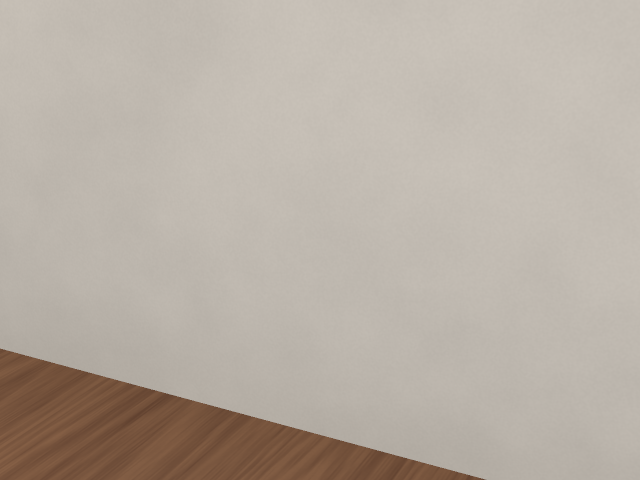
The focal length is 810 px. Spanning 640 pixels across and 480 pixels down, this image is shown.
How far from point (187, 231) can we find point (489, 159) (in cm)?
9.2

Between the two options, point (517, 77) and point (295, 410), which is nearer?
point (517, 77)

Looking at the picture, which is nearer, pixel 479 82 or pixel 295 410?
pixel 479 82

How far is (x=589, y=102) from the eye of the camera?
0.179m

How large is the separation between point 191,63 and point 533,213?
0.098 m

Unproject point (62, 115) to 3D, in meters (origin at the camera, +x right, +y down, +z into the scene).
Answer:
(-0.077, -0.037, 0.243)

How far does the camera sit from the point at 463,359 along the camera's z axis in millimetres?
215

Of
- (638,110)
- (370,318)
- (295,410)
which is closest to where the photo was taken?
(638,110)

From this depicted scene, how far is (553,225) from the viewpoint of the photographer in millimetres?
192

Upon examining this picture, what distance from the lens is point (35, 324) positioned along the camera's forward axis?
0.916ft

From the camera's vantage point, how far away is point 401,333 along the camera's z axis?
8.66 inches

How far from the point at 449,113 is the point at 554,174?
0.028 m

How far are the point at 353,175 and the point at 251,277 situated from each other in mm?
47

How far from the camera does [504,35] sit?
0.597 feet

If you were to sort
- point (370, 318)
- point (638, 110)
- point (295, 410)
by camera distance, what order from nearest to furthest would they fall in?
1. point (638, 110)
2. point (370, 318)
3. point (295, 410)

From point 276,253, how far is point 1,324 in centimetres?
11.9

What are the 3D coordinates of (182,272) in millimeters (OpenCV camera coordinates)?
(-41, 10, 244)

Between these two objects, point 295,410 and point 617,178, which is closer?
point 617,178

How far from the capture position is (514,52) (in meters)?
0.182

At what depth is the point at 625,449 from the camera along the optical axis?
20.4 cm

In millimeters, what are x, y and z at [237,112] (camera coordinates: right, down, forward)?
(-22, -34, 217)

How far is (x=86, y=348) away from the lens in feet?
0.895

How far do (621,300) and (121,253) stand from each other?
0.146m
